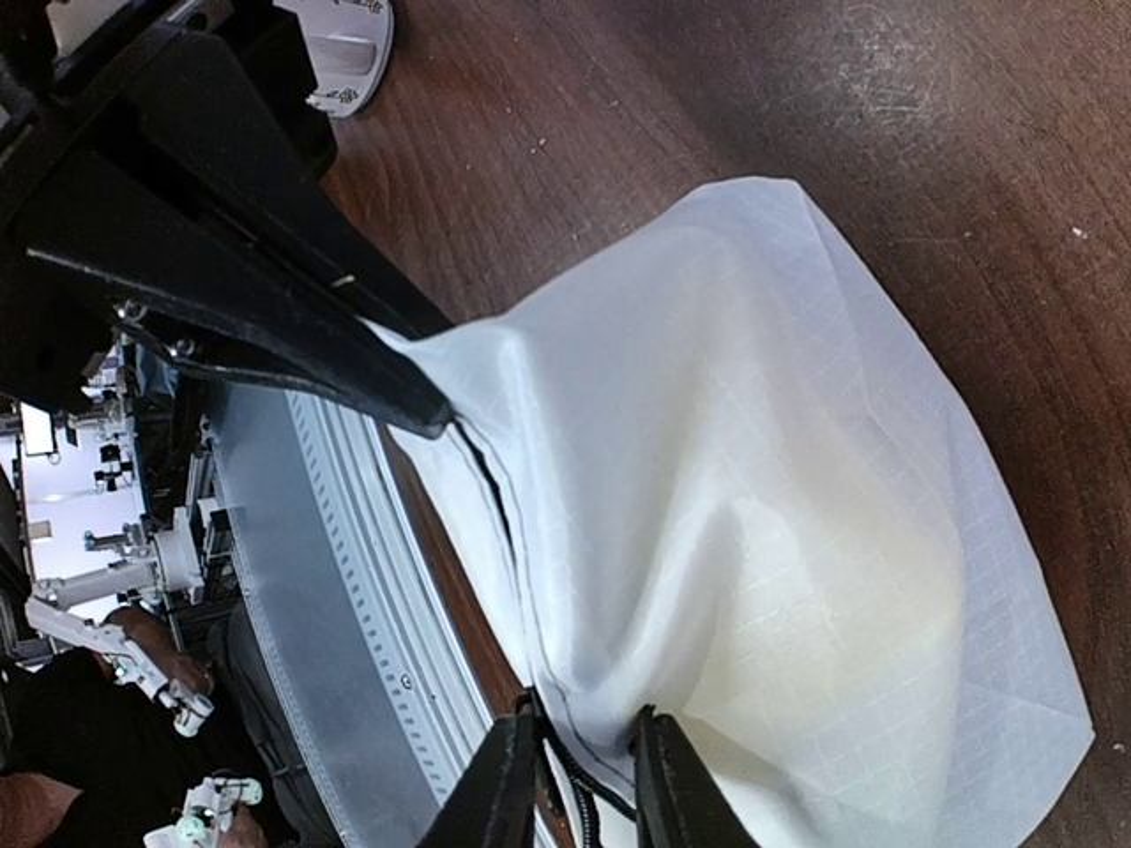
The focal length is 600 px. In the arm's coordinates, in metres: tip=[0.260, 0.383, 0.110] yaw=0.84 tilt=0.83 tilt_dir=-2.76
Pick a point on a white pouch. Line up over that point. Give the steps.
White pouch: at (744, 525)
Where the gripper would land: (583, 740)
Offset right in the image ≈ 0.018 m
Offset up in the image ≈ 0.038 m
Image right, in the arm's axes = (cos(yaw), sin(yaw)) = (cos(0.84), sin(0.84)) = (0.667, 0.745)
Image up, in the arm's axes = (-sin(yaw), cos(yaw)) = (-0.745, 0.667)
Move = offset right · image right + offset up · image up = 0.018 · (0.667, 0.745) + 0.038 · (-0.745, 0.667) = (-0.016, 0.039) m
Target = tip + move = (0.260, 0.383) + (-0.016, 0.039) = (0.244, 0.422) m
Distance to move = √((-0.016)² + 0.039²) = 0.042 m
Already lined up (within 0.02 m)? 0.042 ≥ 0.02, so no
